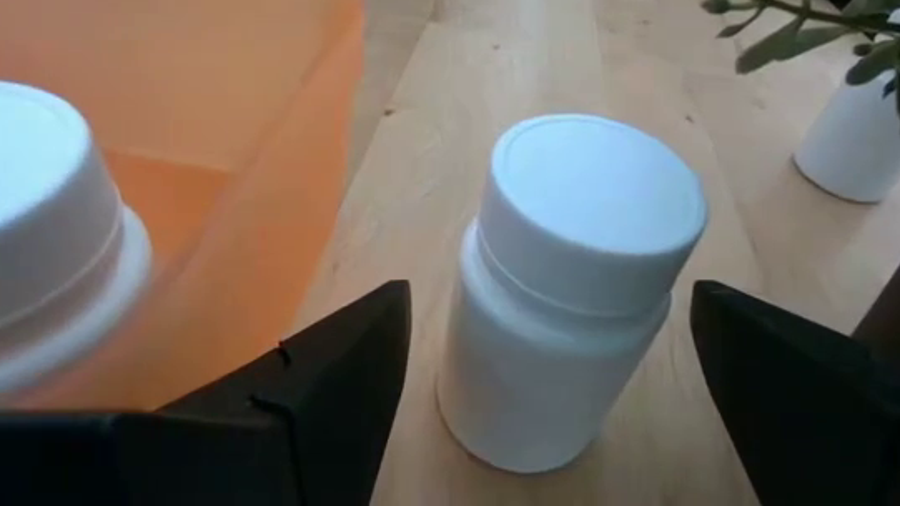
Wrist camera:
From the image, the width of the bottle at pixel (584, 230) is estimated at 37 millimetres.
